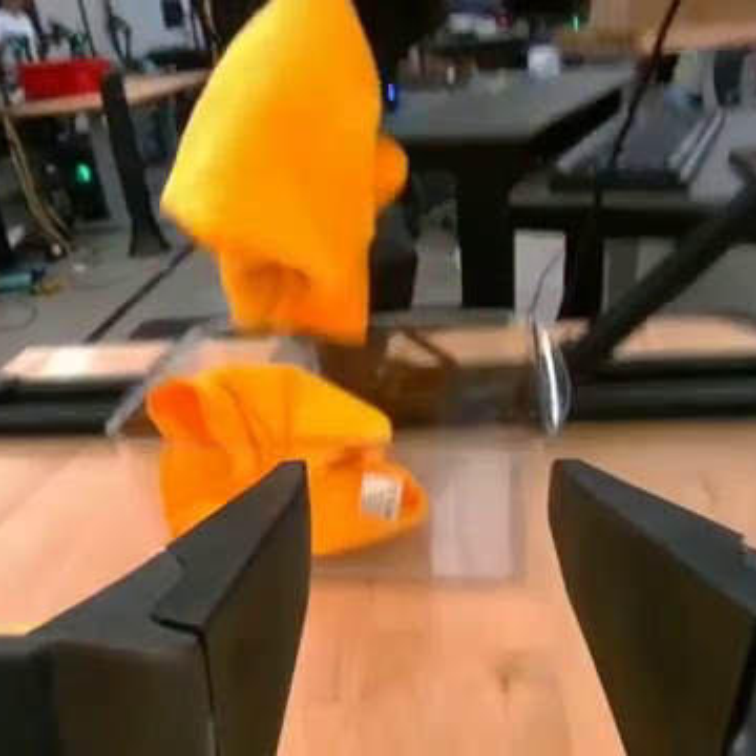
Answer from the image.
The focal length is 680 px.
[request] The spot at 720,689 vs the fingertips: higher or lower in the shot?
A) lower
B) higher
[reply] A
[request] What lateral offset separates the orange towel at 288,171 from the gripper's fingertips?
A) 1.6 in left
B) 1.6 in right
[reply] A
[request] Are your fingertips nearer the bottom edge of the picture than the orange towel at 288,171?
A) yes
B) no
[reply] A
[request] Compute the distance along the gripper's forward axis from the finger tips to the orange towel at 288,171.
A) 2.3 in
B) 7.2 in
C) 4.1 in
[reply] B
